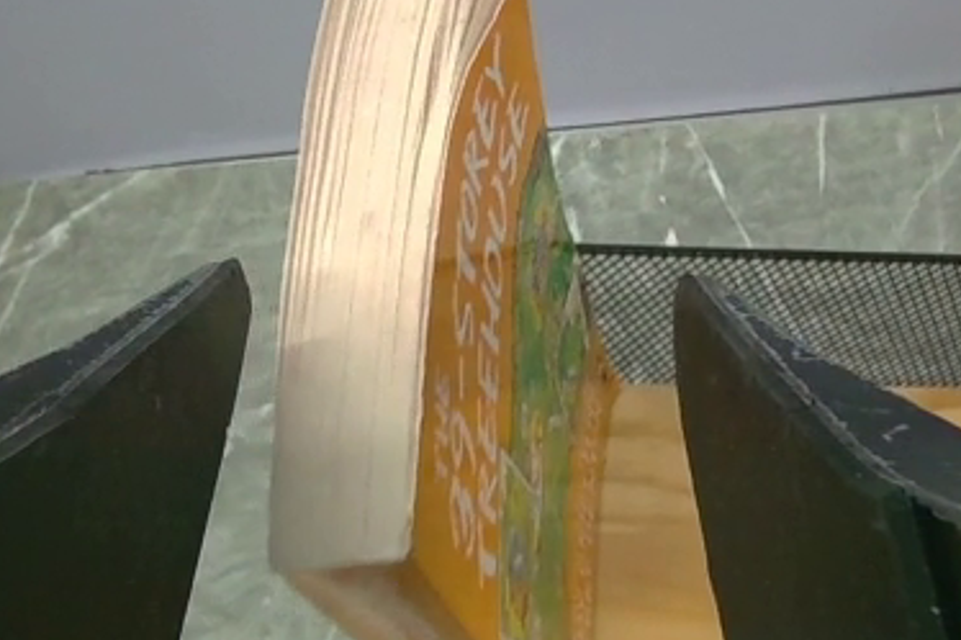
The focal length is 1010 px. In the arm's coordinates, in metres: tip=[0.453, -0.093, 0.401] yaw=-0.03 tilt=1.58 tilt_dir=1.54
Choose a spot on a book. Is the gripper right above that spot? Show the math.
Book: pixel (445, 376)
Going straight down, the gripper lands at: (456, 365)
Offset right in the image ~ -0.001 m
Offset up in the image ~ 0.000 m
Image right, in the arm's axes = (cos(yaw), sin(yaw)) = (cos(-0.03), sin(-0.03)) = (1.000, -0.030)
Image up, in the arm's axes = (-sin(yaw), cos(yaw)) = (0.030, 1.000)
Move = offset right * image right + offset up * image up = -0.001 * (1.000, -0.030) + 0.000 * (0.030, 1.000) = (-0.001, 0.000) m
New position = tip + move = (0.453, -0.093) + (-0.001, 0.000) = (0.452, -0.093) m
Length of the move = sqrt((-0.001)**2 + 0.000**2) = 0.001 m
Lined up (within 0.02 m)? 0.001 < 0.02, so yes
